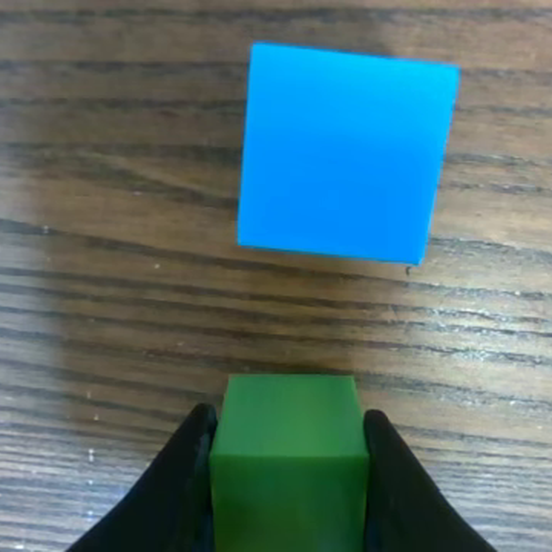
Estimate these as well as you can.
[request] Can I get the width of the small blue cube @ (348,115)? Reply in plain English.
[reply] For the small blue cube @ (348,115), the width is 26mm.
